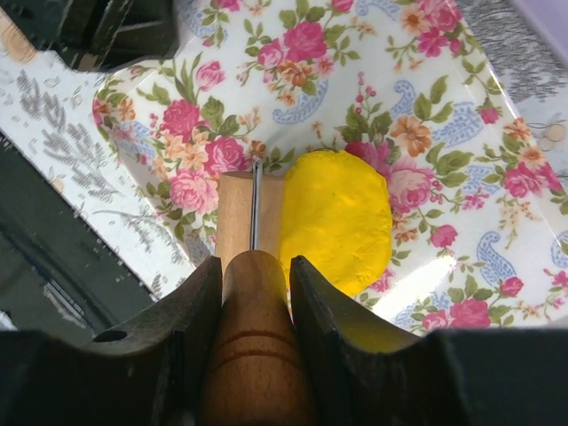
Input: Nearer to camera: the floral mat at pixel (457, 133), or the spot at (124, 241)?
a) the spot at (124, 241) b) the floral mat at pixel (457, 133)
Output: b
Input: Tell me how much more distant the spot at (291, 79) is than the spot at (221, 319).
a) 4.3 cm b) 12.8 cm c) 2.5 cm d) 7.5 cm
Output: b
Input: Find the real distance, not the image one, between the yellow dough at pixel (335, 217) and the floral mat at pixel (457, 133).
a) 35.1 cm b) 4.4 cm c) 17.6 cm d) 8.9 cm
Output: d
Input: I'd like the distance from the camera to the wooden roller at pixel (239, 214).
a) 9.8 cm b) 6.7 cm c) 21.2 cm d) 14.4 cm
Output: c
